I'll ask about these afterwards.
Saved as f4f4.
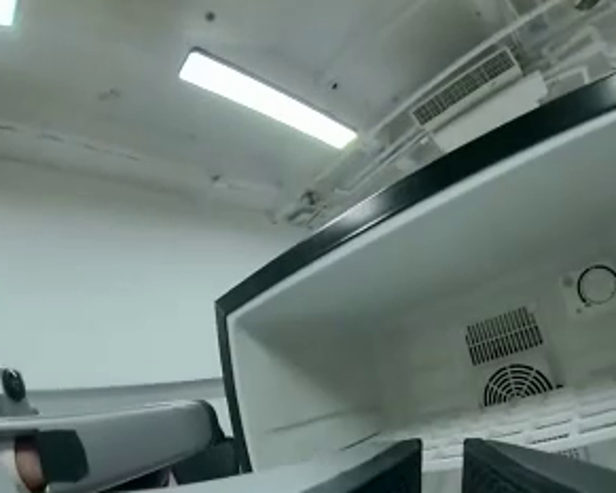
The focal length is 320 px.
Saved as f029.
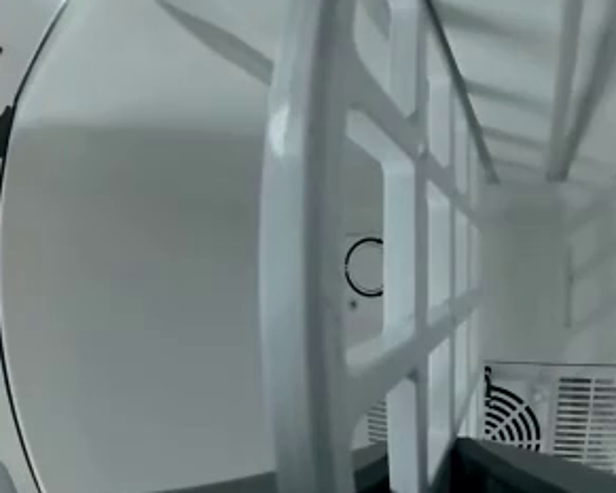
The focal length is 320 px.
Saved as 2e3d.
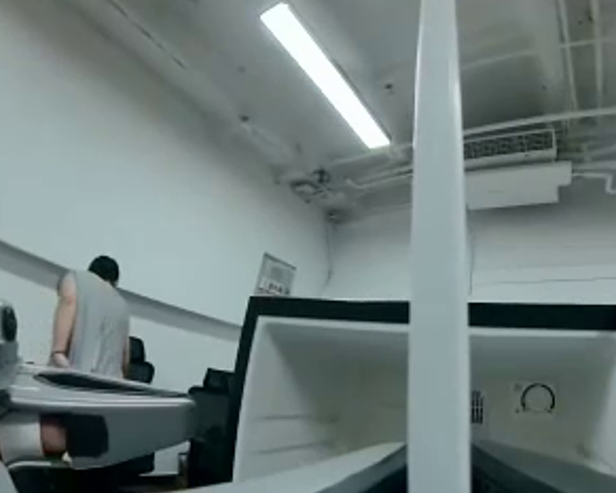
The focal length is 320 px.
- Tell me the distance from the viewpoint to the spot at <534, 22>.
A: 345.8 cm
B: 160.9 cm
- B
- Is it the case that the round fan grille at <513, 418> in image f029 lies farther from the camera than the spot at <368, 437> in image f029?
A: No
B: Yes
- A
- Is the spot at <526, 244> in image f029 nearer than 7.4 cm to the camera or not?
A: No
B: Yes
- A
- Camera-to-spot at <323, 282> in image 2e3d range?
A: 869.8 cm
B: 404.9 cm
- B
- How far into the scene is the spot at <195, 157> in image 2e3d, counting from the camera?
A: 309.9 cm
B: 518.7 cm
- A
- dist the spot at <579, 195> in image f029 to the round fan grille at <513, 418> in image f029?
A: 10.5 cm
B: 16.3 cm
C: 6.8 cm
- B
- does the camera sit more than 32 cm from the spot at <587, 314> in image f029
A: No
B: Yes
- A
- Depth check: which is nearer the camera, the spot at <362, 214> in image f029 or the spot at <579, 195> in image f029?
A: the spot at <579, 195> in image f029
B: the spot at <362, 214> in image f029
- A
